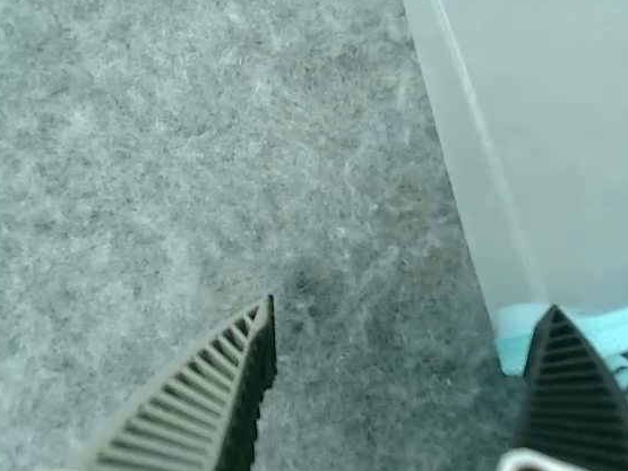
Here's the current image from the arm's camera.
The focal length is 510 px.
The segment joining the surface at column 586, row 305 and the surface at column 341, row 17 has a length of 0.13 m.
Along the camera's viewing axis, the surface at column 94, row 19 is 0.19 m out.
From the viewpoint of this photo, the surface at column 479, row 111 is 0.17 m away.
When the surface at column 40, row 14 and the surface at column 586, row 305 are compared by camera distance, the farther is the surface at column 40, row 14.
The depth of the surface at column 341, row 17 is 0.19 m.
